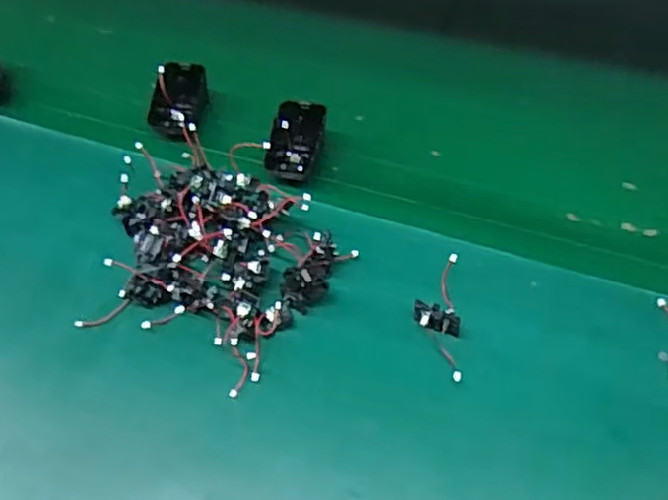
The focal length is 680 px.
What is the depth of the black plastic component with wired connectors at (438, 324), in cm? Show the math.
Endpoints: (450, 254), (455, 382)
True size ≈ 9.0 cm
Size in pixels = √((455 - 450)² + (382 - 254)²) = 128 px
Distance = focal length × true size / size in pixels = 680 × 9.0 / 128 = 47.8 cm
